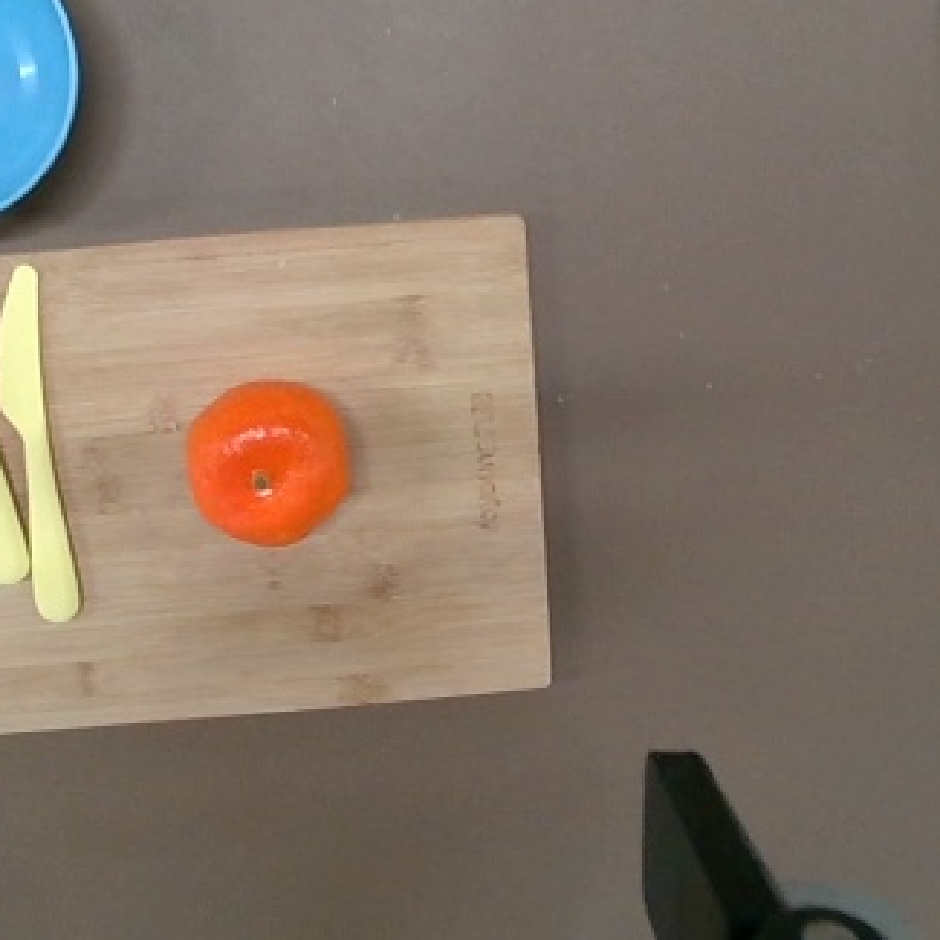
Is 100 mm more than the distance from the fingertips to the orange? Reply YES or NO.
NO
